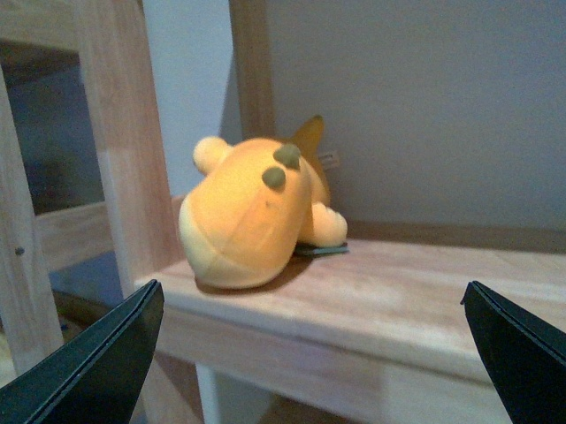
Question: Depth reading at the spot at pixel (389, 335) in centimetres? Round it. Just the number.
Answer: 22

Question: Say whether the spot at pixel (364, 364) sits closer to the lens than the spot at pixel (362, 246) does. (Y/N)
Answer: Y.

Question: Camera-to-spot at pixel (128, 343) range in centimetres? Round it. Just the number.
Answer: 8

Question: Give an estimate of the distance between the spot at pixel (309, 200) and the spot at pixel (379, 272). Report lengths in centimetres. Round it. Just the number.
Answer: 9

